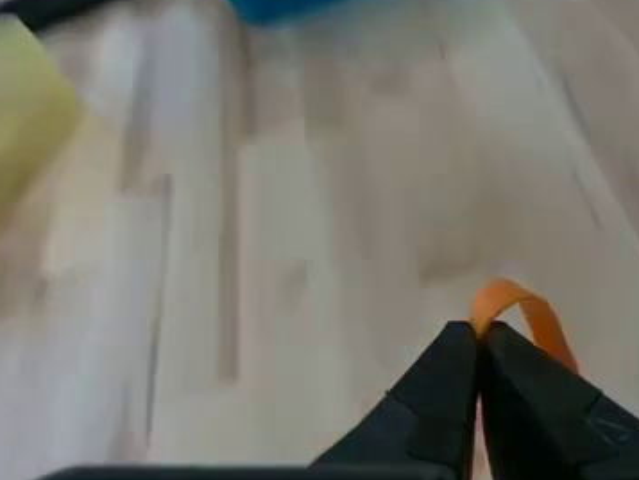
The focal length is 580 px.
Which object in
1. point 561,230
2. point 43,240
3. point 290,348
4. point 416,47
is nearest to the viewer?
point 561,230

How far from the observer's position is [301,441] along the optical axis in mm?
228

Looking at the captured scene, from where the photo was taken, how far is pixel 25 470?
0.285 meters

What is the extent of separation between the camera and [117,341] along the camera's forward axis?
12.12 inches

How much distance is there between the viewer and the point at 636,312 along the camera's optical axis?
0.193 meters

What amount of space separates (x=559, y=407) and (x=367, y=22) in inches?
13.97

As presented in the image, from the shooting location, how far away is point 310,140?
0.334 metres

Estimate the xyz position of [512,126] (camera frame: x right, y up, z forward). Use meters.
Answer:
(0.094, 0.056, 0.272)

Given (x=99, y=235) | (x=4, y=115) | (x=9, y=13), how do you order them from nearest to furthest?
1. (x=99, y=235)
2. (x=4, y=115)
3. (x=9, y=13)

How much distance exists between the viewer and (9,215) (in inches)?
16.80

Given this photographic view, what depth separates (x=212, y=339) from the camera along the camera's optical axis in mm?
280

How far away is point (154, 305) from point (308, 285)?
0.087m

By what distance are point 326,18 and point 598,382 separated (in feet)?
1.022

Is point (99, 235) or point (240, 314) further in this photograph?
point (99, 235)

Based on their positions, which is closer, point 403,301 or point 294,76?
point 403,301

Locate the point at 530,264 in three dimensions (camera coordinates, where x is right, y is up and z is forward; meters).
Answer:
(0.086, -0.010, 0.225)

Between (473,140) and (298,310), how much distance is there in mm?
118

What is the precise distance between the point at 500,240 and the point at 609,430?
0.185 metres

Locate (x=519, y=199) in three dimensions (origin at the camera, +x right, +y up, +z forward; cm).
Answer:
(8.8, 1.8, 24.5)

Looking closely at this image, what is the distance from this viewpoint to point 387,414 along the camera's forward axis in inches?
2.70

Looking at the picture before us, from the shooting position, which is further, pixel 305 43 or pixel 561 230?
pixel 305 43

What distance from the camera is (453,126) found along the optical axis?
290 millimetres

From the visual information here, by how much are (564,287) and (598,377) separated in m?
0.038
